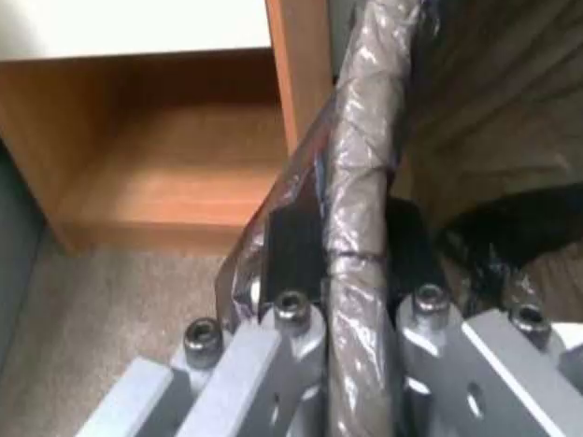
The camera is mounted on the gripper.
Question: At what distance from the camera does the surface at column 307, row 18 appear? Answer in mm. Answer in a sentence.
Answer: Along the camera's viewing axis, the surface at column 307, row 18 is 547mm out.

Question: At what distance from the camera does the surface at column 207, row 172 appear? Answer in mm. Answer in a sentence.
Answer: Along the camera's viewing axis, the surface at column 207, row 172 is 670mm out.

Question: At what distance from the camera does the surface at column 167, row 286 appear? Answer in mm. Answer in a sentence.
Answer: Along the camera's viewing axis, the surface at column 167, row 286 is 645mm out.

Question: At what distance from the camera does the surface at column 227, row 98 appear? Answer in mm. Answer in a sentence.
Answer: Along the camera's viewing axis, the surface at column 227, row 98 is 746mm out.

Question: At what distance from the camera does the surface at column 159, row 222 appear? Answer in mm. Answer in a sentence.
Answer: Along the camera's viewing axis, the surface at column 159, row 222 is 644mm out.

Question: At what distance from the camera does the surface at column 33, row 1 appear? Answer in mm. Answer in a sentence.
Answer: Along the camera's viewing axis, the surface at column 33, row 1 is 452mm out.

